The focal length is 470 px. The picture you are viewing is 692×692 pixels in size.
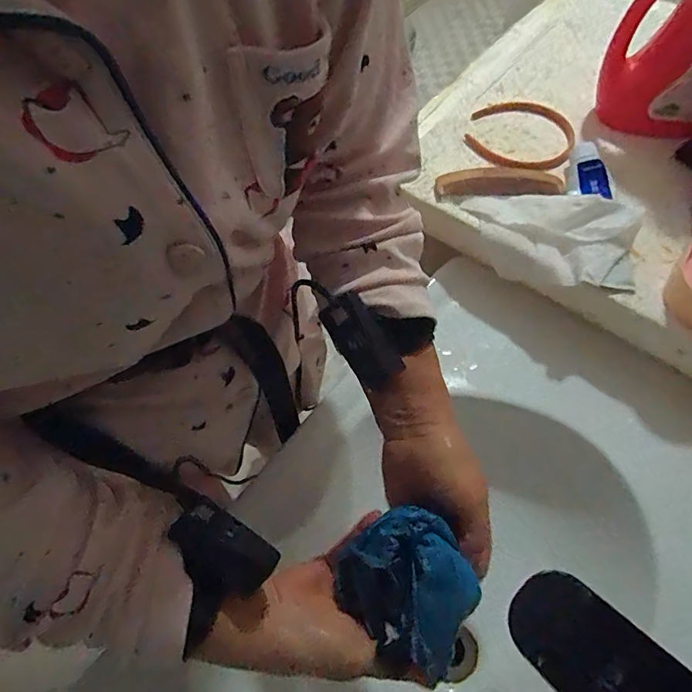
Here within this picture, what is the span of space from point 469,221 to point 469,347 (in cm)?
15.2

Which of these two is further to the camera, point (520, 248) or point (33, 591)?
point (520, 248)

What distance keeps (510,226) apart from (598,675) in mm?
438

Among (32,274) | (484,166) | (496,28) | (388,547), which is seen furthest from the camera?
(496,28)

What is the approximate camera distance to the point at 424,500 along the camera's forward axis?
348mm

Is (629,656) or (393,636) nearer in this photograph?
(629,656)

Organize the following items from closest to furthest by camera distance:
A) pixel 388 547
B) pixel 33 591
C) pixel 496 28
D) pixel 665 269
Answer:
pixel 33 591 → pixel 388 547 → pixel 665 269 → pixel 496 28

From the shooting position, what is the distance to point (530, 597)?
0.250 m

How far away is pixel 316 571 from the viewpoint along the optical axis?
14.94 inches

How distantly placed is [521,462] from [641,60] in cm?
51.3

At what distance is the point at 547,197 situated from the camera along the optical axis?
553mm

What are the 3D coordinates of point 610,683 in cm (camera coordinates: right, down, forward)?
(12.6, 16.0, 22.4)

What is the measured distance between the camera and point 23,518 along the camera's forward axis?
266mm

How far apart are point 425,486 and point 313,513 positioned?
214 mm

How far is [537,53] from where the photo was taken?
72.8 centimetres

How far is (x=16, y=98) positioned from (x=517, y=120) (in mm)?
642

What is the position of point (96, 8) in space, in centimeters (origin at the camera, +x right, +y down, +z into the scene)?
(-8.3, -11.2, 15.7)

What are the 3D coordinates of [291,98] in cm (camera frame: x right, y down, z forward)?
(-2.7, -12.1, 23.2)

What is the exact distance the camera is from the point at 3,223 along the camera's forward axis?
174 mm

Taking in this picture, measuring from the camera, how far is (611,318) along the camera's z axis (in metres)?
0.514

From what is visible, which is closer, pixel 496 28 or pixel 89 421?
pixel 89 421

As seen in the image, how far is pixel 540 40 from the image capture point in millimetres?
741

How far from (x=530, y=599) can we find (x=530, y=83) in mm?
699
